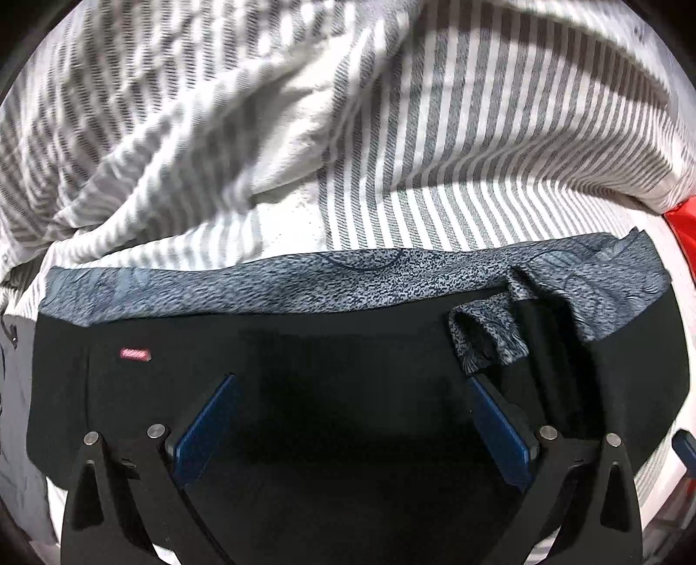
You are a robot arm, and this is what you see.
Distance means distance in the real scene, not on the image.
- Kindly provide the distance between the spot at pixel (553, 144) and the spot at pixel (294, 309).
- roughly 26.2 cm
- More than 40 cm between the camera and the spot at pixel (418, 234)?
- nope
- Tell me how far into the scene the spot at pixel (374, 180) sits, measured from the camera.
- roughly 18.4 cm
